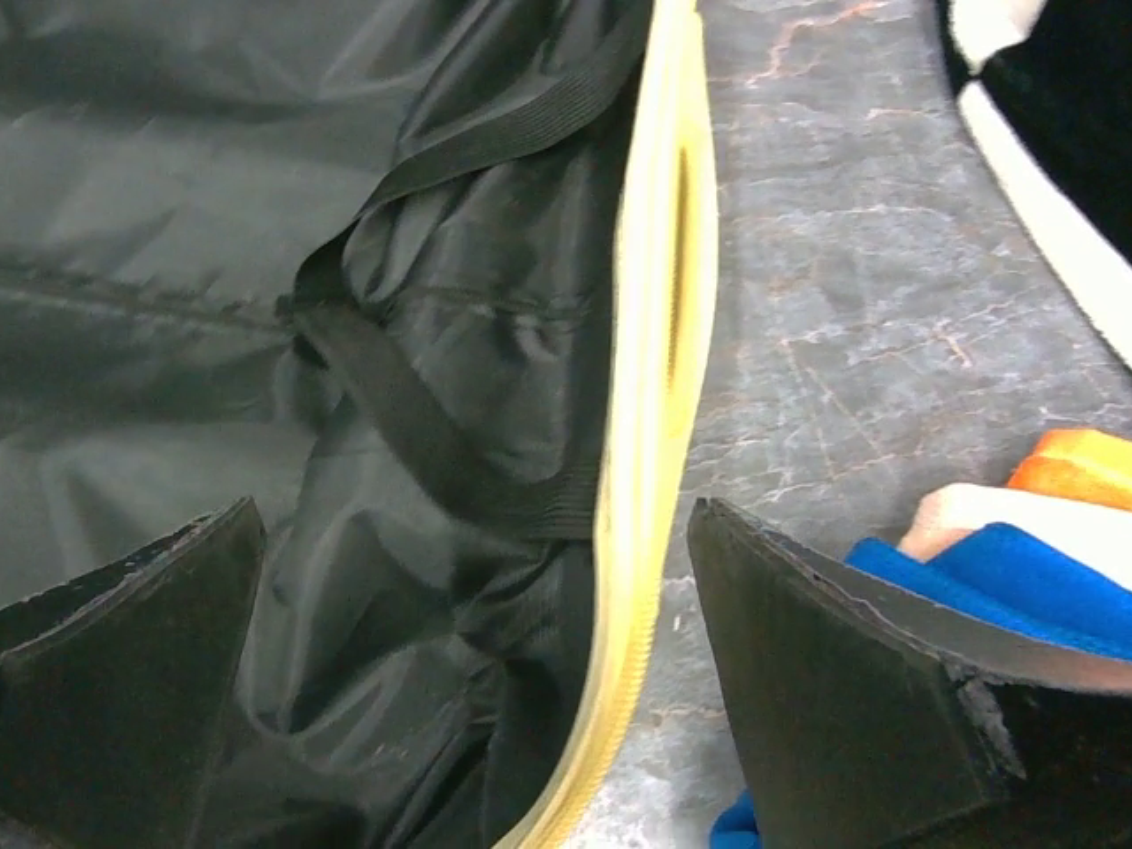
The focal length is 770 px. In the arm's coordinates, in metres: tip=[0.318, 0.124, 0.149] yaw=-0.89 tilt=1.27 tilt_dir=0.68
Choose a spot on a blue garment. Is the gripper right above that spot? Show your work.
Blue garment: pixel (998, 575)
Where the gripper would land: (473, 605)
Offset right in the image ~ 0.165 m
Offset up in the image ~ 0.005 m
Image right, in the arm's axes = (cos(yaw), sin(yaw)) = (cos(-0.89), sin(-0.89)) = (0.629, -0.777)
Image up, in the arm's axes = (-sin(yaw), cos(yaw)) = (0.777, 0.629)
Move = offset right * image right + offset up * image up = 0.165 * (0.629, -0.777) + 0.005 * (0.777, 0.629) = (0.108, -0.125) m
New position = tip + move = (0.318, 0.124) + (0.108, -0.125) = (0.426, -0.001) m
Distance to move = sqrt(0.108**2 + (-0.125)**2) = 0.165 m
Lined up (within 0.02 m)? 0.165 >= 0.02, so no
